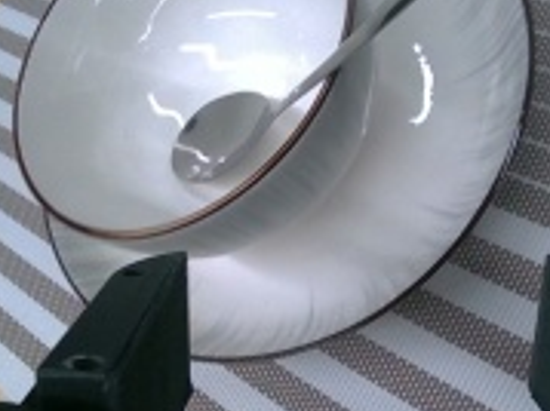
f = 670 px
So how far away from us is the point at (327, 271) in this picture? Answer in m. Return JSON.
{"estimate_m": 0.216}
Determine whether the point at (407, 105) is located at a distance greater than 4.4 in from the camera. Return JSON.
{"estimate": true}
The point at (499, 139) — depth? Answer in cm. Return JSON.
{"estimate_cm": 19.1}
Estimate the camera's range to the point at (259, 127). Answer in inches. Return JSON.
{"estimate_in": 9.0}
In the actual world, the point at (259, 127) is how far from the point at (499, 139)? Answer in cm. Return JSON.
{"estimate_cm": 8.0}
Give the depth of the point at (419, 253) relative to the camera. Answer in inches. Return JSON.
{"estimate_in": 7.8}
